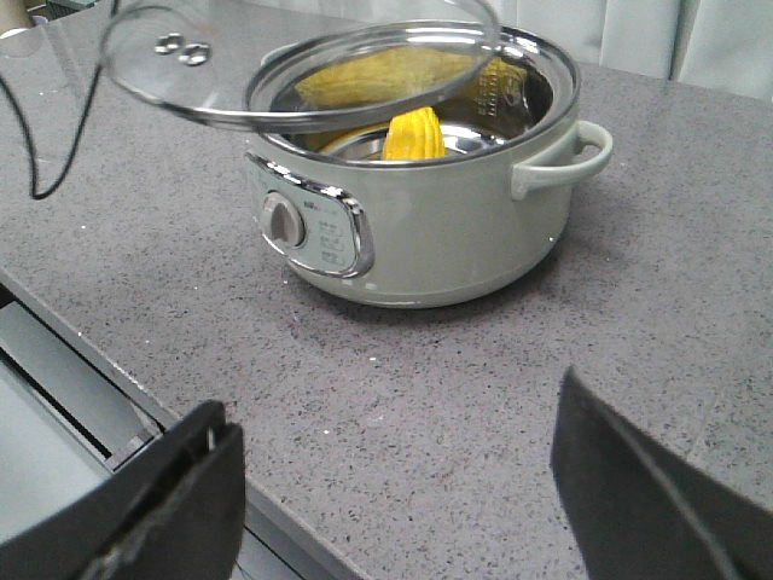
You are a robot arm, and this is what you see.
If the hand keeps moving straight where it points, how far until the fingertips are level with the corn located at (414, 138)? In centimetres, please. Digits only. 37.2
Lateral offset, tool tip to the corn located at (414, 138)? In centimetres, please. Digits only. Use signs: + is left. -1.9
